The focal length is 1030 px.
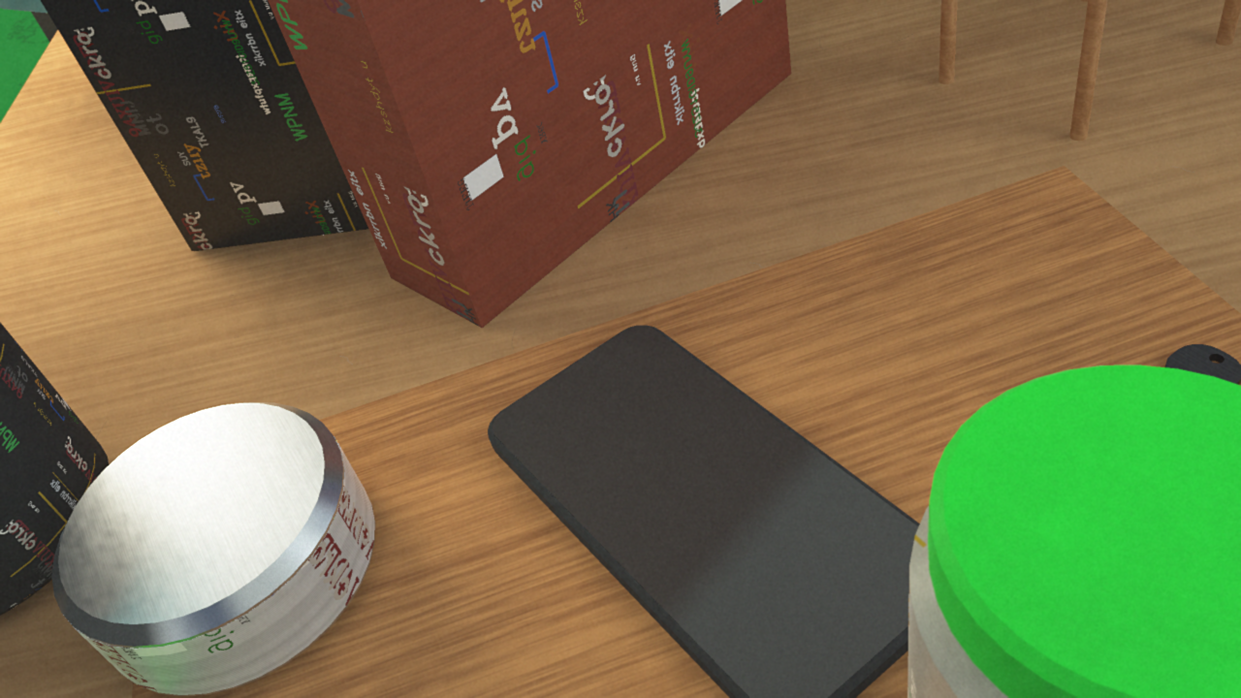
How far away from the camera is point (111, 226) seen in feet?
1.58

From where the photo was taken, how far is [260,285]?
0.42 m

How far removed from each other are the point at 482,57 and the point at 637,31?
74mm

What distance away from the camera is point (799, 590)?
0.27 m

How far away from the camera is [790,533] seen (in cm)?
28.0

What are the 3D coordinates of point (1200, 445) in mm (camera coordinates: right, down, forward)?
(87, 14, 155)

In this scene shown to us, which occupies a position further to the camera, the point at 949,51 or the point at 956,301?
the point at 949,51

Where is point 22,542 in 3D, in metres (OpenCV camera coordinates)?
(-0.181, 0.058, 0.311)

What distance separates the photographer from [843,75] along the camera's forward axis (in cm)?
45.7

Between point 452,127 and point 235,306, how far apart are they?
14.3cm

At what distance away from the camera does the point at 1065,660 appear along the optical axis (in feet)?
0.44

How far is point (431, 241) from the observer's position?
360mm

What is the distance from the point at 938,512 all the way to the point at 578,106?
25.1 centimetres

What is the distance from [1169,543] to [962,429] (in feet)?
0.11

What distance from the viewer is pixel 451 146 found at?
0.34m

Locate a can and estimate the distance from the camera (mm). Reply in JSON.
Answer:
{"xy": [215, 549], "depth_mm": 278}

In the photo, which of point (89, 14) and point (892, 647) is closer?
point (892, 647)

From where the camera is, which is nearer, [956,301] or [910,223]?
[956,301]
